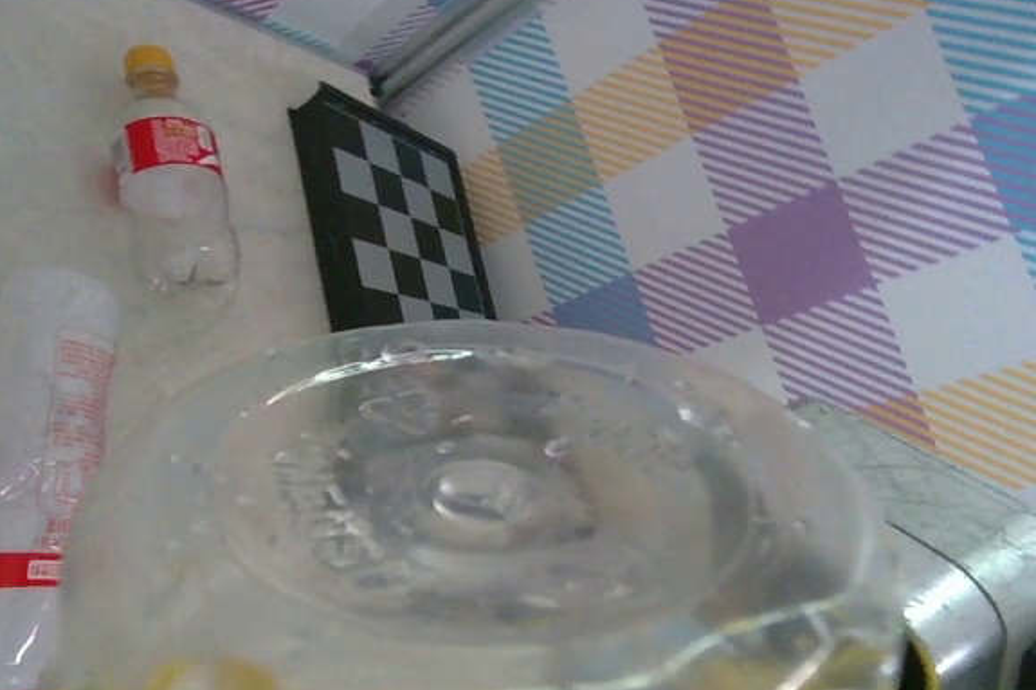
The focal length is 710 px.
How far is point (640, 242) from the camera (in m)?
0.641
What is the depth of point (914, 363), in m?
0.533
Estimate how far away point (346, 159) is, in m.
0.561
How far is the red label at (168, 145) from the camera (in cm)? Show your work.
Physical size: about 5.4 cm
Endpoints: (118, 149), (215, 143)
Apparent size = sqrt((215 - 118)^2 + (149 - 143)^2) = 97 px
Depth = focal length * physical size / apparent size = 710 * 5.4 / 97 = 39.5 cm
